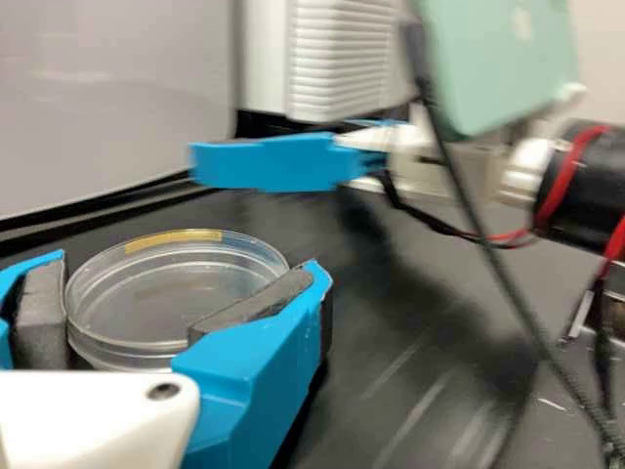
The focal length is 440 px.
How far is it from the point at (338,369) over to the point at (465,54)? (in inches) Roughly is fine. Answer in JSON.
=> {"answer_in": 5}
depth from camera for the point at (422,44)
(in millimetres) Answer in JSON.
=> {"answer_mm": 131}
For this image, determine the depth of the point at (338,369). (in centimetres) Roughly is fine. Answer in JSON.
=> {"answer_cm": 17}
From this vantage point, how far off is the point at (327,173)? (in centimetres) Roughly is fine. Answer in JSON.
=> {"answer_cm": 26}
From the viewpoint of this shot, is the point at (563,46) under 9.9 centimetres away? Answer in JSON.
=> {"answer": false}
